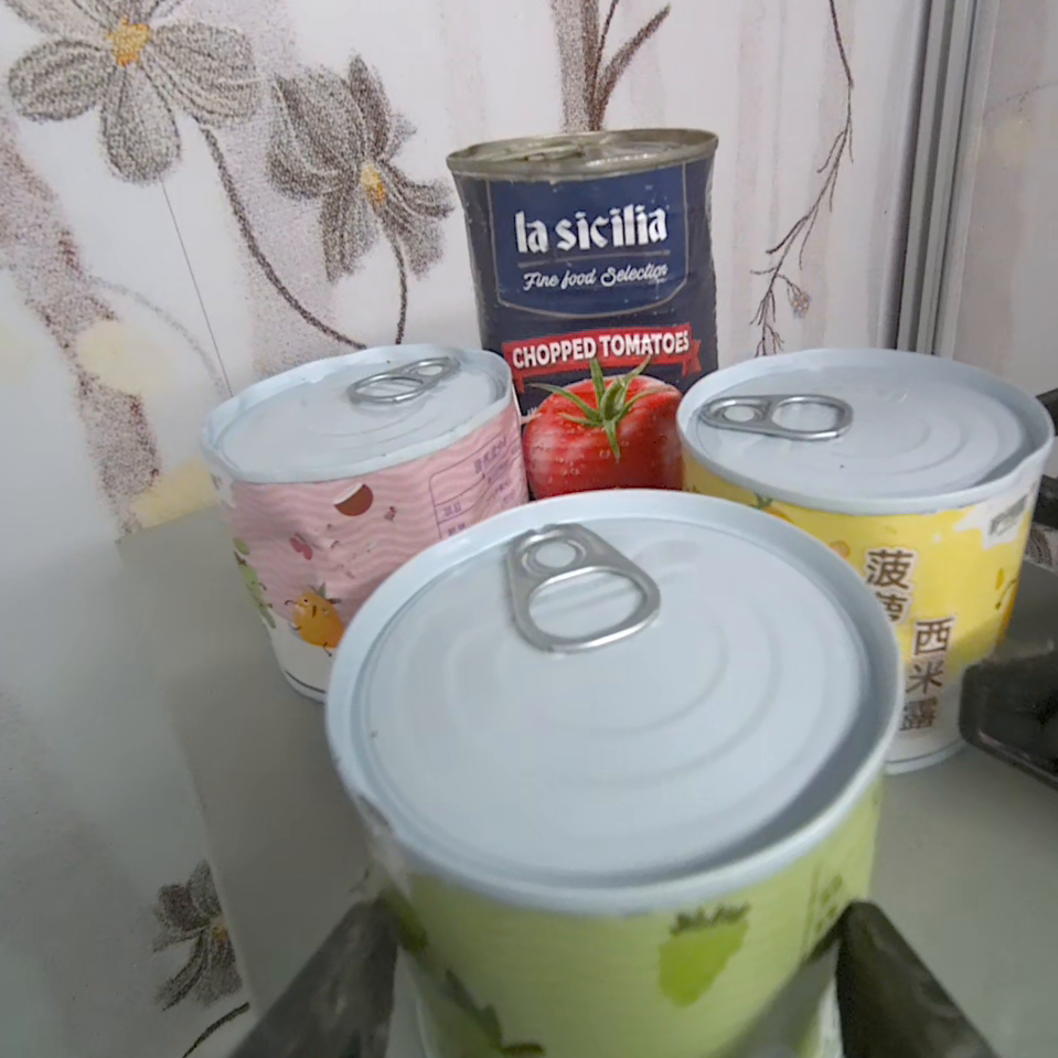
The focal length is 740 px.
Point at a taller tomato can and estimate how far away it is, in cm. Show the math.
Pixel: (586, 207)
Edge pixels: (475, 281), (710, 248)
Span in pixels = sqrt((710 - 475)^2 + (281 - 248)^2) = 237 px
Real span: about 6.2 cm
Distance = focal length * real span / span in pixels = 740 * 6.2 / 237 = 19.4 cm
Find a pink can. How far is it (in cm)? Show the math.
Pixel: (365, 451)
Edge pixels: (238, 555), (523, 467)
Span in pixels = sqrt((523 - 238)^2 + (555 - 467)^2) = 298 px
Real span: about 6.9 cm
Distance = focal length * real span / span in pixels = 740 * 6.9 / 298 = 17.1 cm
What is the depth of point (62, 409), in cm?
32.6
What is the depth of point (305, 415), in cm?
18.1
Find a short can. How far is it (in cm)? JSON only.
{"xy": [888, 447], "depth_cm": 14.6}
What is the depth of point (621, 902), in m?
0.069
